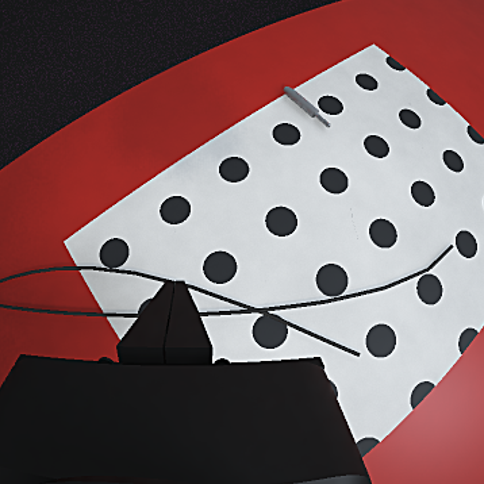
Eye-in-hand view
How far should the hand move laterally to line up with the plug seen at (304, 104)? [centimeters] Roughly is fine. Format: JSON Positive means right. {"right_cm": 11}
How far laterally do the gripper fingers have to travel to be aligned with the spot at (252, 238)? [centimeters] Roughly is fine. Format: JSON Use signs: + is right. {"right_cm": 5}
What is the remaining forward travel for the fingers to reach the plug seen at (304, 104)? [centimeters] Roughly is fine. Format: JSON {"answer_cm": 17}
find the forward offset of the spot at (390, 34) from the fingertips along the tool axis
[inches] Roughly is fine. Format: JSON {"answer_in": 10}
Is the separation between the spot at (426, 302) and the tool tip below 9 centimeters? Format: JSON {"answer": false}
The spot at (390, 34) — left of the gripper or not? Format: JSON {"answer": false}
